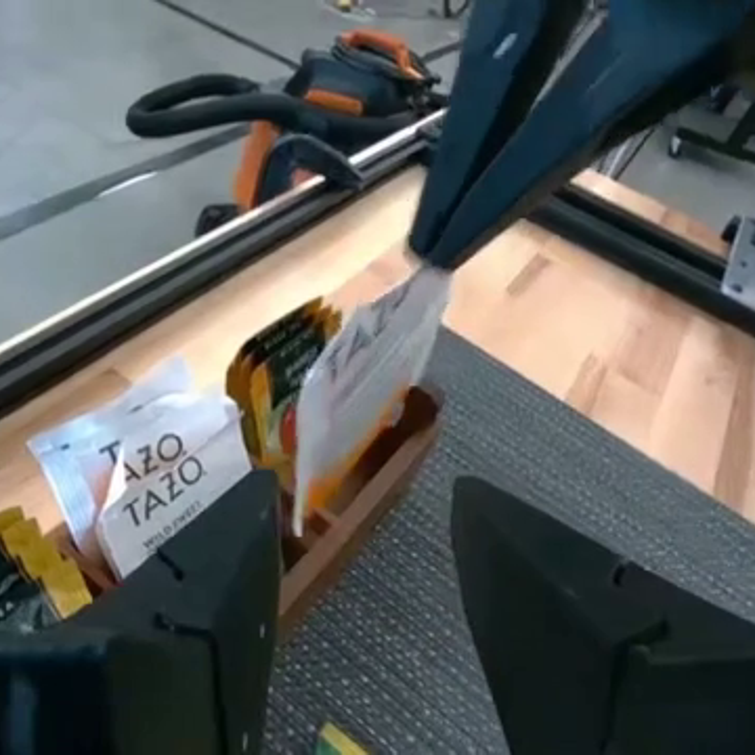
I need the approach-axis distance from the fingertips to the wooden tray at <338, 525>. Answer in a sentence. Depth-wise, along the approach, the wooden tray at <338, 525> lies in front of the fingers by 0.133 m.
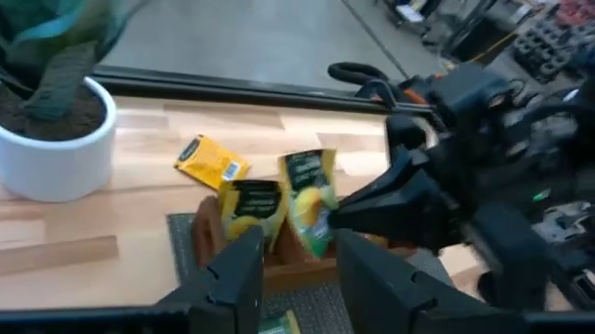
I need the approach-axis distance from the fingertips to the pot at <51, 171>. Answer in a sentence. Depth-wise, along the approach, the pot at <51, 171> lies in front of the fingers by 0.146 m.
